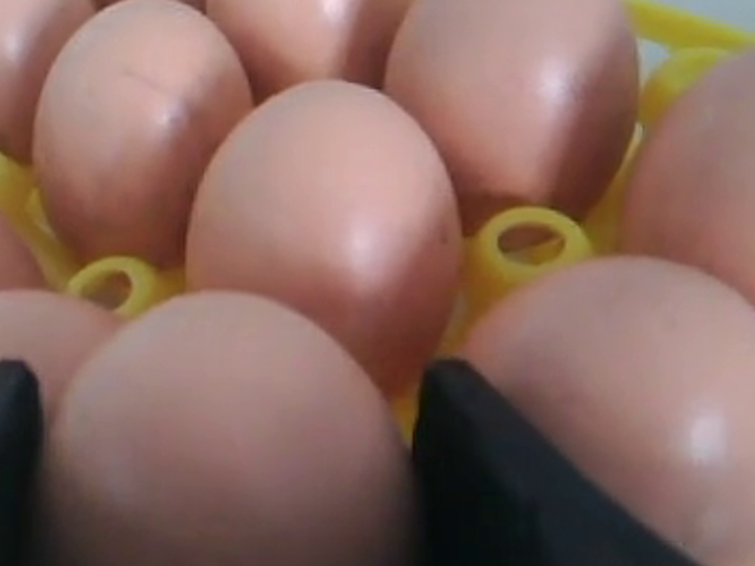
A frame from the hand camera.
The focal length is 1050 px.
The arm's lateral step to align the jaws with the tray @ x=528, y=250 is 48 mm right.
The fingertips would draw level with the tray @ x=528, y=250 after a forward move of 51 mm.
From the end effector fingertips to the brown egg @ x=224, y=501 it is 29 mm.
